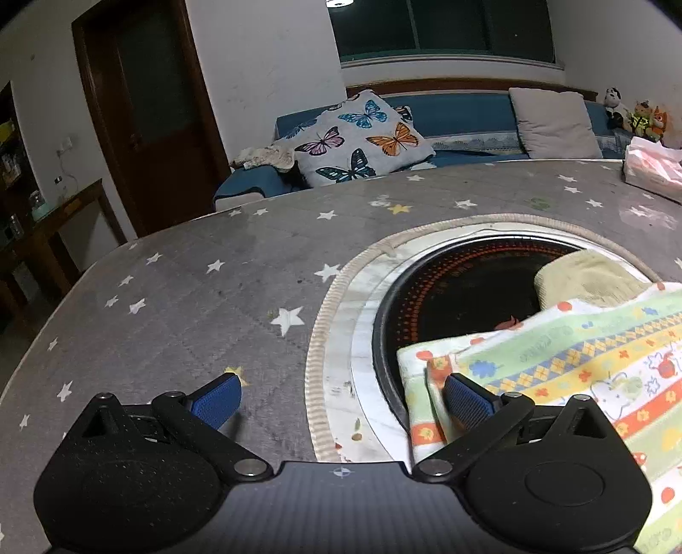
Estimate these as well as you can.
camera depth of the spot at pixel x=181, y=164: 178 cm
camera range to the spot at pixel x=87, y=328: 28 cm
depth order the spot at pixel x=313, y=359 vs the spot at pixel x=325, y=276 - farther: the spot at pixel x=325, y=276
